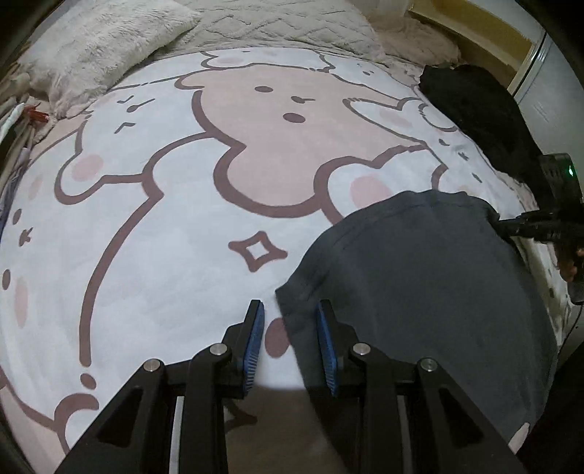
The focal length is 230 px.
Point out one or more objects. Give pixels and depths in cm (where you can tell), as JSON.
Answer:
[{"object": "dark grey garment", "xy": [419, 277], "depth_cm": 14.1}, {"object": "fluffy white pillow", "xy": [109, 43]}, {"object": "black garment", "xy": [474, 105]}]

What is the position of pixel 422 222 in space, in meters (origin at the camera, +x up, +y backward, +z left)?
(0.024, -0.167, -0.113)

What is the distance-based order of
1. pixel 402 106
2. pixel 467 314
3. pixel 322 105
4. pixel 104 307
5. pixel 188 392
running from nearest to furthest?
pixel 188 392, pixel 104 307, pixel 467 314, pixel 322 105, pixel 402 106

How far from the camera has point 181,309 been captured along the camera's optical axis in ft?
0.381

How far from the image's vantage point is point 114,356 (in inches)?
3.68

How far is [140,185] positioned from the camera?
0.151 meters

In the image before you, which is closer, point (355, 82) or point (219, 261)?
point (219, 261)

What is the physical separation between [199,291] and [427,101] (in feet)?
1.987

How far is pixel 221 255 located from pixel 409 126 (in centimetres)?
33.3

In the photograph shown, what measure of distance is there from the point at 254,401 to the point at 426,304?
125 millimetres

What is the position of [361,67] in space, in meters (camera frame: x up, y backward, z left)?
(0.450, -0.396, -0.178)

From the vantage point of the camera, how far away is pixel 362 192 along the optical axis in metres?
0.178

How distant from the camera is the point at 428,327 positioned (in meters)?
0.125

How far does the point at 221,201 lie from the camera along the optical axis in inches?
6.02

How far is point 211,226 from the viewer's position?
0.143 m

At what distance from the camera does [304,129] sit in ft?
0.688

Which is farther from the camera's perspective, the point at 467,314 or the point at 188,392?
the point at 467,314

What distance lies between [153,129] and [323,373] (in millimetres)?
267
